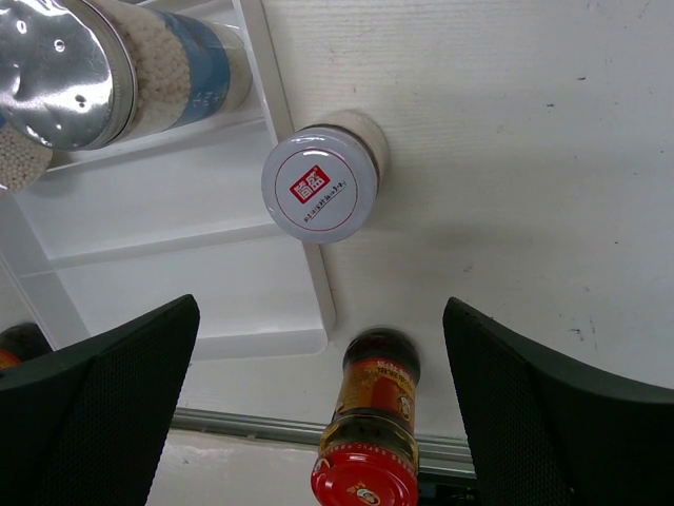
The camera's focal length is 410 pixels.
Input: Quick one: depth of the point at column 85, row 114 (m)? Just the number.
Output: 0.157
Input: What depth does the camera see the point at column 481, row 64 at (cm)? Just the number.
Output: 26.0
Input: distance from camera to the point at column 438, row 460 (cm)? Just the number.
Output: 41.4
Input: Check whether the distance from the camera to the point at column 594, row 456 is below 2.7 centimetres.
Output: Nope
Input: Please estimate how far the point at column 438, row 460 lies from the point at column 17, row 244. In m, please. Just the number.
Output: 0.444
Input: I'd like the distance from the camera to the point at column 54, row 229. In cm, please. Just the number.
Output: 37.0
